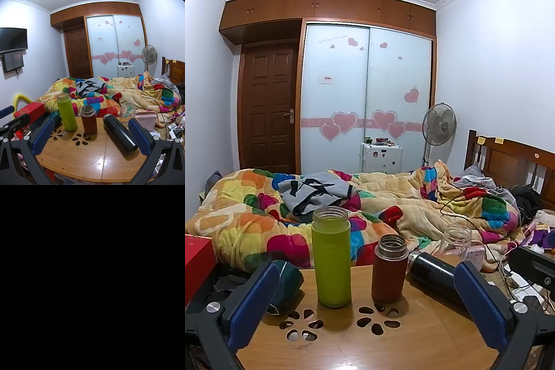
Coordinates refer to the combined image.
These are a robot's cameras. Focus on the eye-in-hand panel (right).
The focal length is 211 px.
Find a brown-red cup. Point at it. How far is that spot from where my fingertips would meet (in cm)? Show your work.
Where the fingertips would meet: pixel (366, 257), depth ≈ 13.1 cm
Brown-red cup: pixel (389, 268), depth ≈ 33.6 cm
Ahead = object depth - fingertip depth = 33.6 - 13.1 = 20.5 cm
Right of the fingertips ≈ 3.7 cm
Down from the fingertips ≈ 7.4 cm
Distance = sqrt(ahead^2 + right^2 + down^2) = sqrt(20.5^2 + 3.7^2 + 7.4^2) = 22.1 cm
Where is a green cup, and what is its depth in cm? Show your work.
Location: (332, 257)
Edges: (313, 257), (350, 257)
Size in pixels = 350 - 313 = 37 px
True size ≈ 6.0 cm
Distance from the camera = focal length * true size / size in pixels = 211 * 6.0 / 37 = 34.2 cm
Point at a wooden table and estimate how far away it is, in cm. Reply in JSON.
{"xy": [367, 368], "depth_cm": 23.7}
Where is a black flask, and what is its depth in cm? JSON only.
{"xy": [432, 274], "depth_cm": 38.8}
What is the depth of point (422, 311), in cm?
35.0
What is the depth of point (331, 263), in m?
0.32
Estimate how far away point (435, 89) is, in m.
2.17
